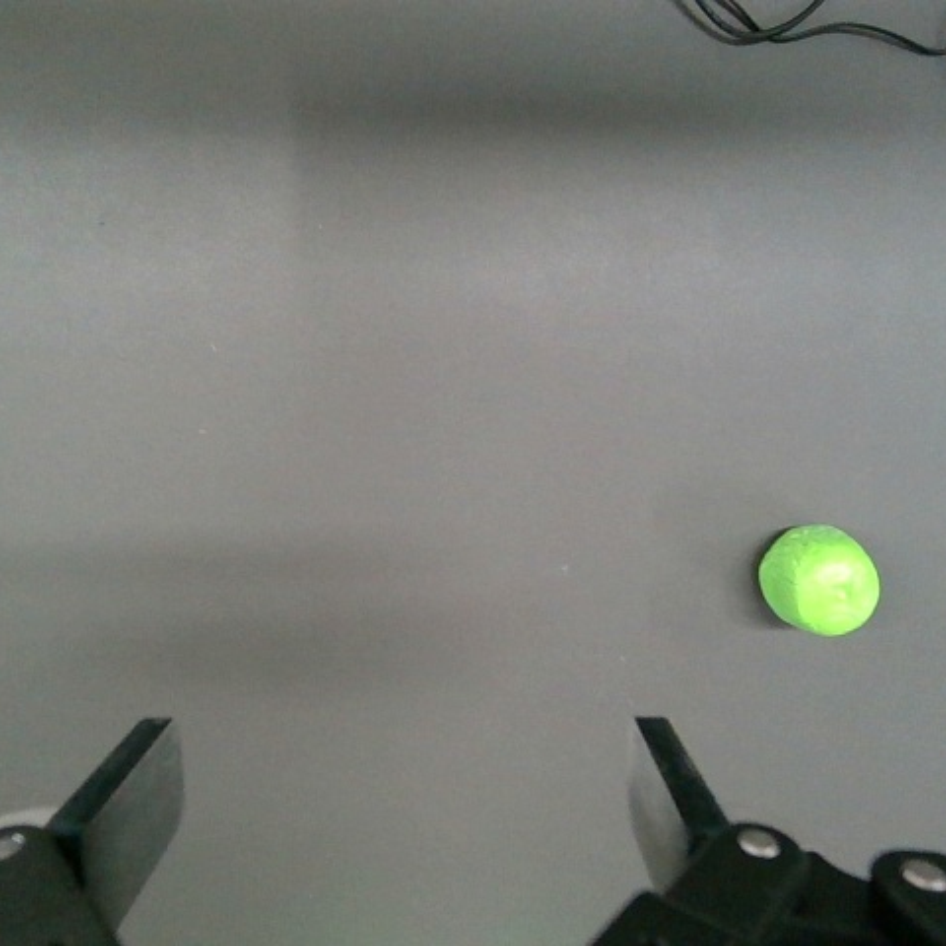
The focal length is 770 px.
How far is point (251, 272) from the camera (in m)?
0.547
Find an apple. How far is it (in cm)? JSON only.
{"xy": [820, 578], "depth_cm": 50.7}
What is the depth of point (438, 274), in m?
0.545
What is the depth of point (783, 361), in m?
0.550
